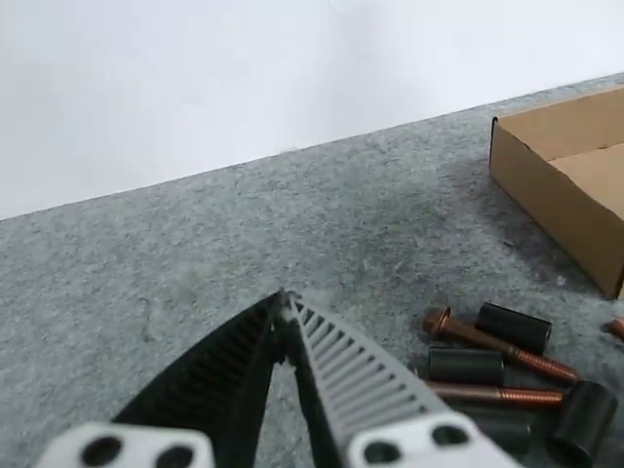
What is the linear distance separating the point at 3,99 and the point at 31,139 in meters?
0.04

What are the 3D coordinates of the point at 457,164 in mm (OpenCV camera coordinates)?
(125, -60, 378)

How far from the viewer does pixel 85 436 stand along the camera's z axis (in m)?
0.07

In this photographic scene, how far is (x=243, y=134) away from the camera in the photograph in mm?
439

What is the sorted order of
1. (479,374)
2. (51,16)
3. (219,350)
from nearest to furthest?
(219,350), (479,374), (51,16)

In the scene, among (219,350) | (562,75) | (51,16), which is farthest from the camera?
(562,75)

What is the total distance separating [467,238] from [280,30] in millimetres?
245

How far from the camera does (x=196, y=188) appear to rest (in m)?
0.43

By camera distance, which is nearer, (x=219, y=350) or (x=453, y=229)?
(x=219, y=350)

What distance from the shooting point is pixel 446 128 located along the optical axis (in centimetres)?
43.4

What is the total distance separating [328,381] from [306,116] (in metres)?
0.38

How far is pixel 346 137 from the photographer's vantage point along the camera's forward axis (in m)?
0.46

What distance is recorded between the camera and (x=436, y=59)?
42.8cm

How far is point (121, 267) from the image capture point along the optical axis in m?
0.35

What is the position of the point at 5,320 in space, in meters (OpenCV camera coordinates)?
(-0.224, 0.062, 0.321)

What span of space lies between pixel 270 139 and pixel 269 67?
70 mm

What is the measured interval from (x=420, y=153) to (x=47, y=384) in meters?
0.34

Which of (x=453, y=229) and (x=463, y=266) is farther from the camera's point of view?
(x=453, y=229)

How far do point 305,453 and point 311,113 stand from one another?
12.71 inches

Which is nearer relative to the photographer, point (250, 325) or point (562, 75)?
point (250, 325)

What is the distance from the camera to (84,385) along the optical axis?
259 mm

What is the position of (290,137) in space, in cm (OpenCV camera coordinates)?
(-2.2, -9.9, 44.8)

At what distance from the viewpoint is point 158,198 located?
0.42 metres
